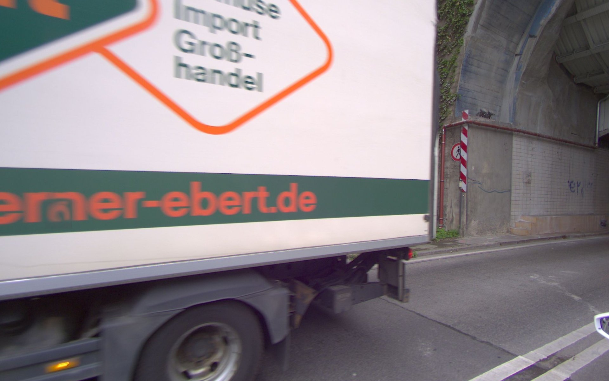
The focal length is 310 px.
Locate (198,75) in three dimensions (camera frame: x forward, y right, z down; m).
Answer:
(1.79, -0.62, -0.64)

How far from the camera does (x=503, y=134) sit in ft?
35.8

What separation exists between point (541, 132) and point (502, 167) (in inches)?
112

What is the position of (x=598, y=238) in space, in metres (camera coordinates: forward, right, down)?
(10.75, 10.03, 1.50)

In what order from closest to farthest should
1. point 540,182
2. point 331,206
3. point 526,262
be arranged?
point 331,206 → point 526,262 → point 540,182

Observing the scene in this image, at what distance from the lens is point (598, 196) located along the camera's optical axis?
14.9 m

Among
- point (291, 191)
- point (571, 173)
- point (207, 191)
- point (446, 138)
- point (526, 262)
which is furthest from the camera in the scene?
point (571, 173)

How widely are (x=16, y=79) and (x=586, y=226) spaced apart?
17.7 meters

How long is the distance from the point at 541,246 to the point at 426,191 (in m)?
8.25

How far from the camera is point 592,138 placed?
14069mm

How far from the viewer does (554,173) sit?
12812 mm

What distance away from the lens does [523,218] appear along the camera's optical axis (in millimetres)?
11228

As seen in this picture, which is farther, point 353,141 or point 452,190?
point 452,190

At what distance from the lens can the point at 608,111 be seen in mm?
13715

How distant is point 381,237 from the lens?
2.57 m

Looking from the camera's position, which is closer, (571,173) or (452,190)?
(452,190)

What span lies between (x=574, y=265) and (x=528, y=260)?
80 cm

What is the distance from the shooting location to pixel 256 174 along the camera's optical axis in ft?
6.55

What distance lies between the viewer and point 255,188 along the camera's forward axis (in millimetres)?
2006

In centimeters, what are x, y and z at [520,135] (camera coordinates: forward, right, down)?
(1146, 782, -203)

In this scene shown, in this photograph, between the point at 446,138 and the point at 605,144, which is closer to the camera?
the point at 446,138

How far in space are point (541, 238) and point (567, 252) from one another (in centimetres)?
236

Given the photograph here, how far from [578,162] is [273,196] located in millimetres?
16989
